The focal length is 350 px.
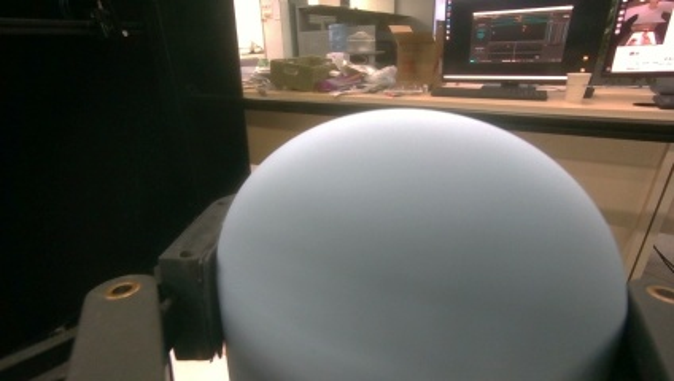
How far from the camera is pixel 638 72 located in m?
1.319

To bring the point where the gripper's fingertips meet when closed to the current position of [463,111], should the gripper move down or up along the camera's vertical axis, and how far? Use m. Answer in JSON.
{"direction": "up", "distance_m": 0.212}

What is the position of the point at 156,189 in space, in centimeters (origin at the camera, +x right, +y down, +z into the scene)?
(-66.9, -0.3, 128.1)

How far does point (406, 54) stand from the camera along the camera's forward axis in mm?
1575

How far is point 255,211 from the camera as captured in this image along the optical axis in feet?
0.248

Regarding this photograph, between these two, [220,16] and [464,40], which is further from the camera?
[464,40]

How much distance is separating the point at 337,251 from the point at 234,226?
0.089ft

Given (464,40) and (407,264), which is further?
(464,40)

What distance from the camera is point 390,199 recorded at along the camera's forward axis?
67mm

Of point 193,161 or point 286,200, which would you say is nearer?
point 286,200

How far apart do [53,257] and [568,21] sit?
1.982 metres

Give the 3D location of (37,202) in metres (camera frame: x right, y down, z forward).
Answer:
(-0.835, 0.033, 0.957)

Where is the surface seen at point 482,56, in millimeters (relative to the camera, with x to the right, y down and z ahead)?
(656, -604, 1546)

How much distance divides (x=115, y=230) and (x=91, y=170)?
0.219 meters

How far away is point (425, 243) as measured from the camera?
2.48 inches

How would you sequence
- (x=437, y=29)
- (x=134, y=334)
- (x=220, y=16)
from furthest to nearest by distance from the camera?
1. (x=437, y=29)
2. (x=220, y=16)
3. (x=134, y=334)

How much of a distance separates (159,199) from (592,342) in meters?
1.428

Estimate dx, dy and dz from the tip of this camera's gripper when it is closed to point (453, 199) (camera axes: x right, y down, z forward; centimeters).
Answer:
(1.4, -0.5, -4.6)

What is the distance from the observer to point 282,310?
6.6 centimetres

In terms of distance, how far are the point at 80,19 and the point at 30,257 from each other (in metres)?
0.707

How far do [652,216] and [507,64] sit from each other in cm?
80.2

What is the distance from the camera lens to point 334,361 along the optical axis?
0.061 meters

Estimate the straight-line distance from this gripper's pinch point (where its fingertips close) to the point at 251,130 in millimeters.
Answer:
1862

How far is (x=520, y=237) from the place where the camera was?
63 millimetres

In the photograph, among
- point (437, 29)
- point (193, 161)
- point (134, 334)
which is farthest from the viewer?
point (437, 29)

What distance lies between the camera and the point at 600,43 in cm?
134.1

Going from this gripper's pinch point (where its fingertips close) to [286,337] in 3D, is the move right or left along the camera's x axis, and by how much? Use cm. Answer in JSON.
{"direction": "left", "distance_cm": 1.8}
